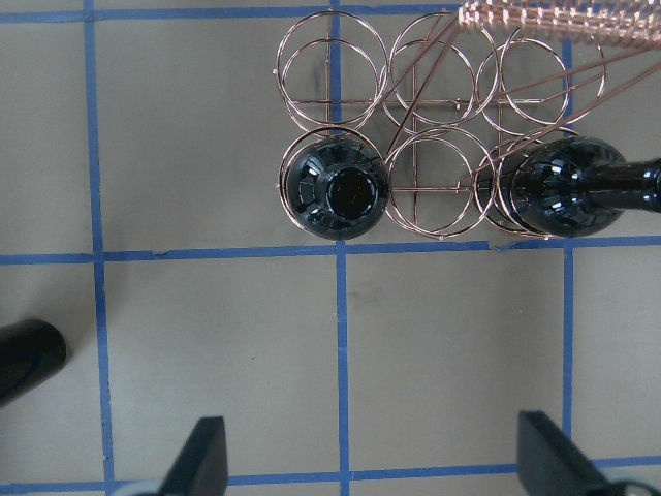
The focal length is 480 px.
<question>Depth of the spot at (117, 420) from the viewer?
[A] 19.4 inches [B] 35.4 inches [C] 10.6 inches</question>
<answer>[A] 19.4 inches</answer>
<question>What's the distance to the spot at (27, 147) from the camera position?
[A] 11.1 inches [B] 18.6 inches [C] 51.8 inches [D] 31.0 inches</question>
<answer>[B] 18.6 inches</answer>
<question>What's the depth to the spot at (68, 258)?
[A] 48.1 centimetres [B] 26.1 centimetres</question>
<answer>[A] 48.1 centimetres</answer>
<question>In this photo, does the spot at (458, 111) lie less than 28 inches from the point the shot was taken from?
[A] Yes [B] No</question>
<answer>[A] Yes</answer>
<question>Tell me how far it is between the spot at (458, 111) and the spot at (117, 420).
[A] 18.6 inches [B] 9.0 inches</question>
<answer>[A] 18.6 inches</answer>
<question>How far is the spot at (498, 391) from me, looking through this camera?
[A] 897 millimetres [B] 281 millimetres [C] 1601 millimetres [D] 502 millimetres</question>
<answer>[D] 502 millimetres</answer>
